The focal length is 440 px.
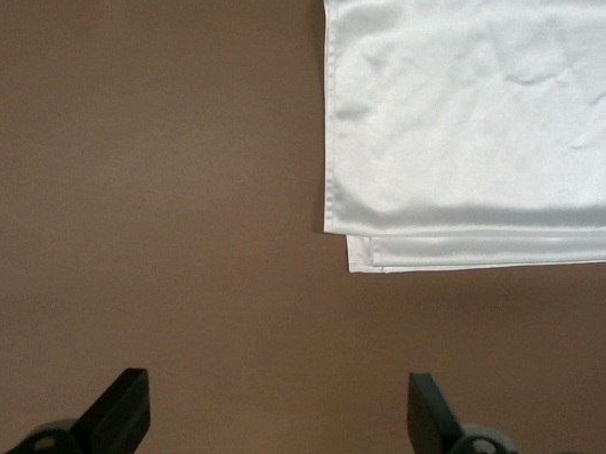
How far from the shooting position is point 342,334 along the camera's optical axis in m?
0.589

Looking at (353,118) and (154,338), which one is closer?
(353,118)

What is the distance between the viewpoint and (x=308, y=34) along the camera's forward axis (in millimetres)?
561

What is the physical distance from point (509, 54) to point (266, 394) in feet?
1.783

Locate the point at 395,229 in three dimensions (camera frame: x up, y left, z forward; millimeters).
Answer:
(-4, -118, 565)

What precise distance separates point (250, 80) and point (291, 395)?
1.385ft

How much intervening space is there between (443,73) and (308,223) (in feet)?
0.836

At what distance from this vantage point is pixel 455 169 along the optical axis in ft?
1.839

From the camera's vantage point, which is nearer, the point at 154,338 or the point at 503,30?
the point at 503,30

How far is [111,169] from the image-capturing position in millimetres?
589

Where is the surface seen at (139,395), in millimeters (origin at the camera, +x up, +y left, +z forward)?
(-55, 54, 145)

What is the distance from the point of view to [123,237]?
1.952 ft

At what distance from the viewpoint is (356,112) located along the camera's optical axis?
1.848 feet

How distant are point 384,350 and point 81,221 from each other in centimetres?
44.1

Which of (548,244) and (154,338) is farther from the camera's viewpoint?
(154,338)

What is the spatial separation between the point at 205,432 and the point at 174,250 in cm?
25.7

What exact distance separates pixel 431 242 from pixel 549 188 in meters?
0.163

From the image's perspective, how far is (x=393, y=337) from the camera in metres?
0.586

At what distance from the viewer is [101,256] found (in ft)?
1.963

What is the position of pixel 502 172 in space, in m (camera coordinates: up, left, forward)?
(0.069, -0.254, 0.558)

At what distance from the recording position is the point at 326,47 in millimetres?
549
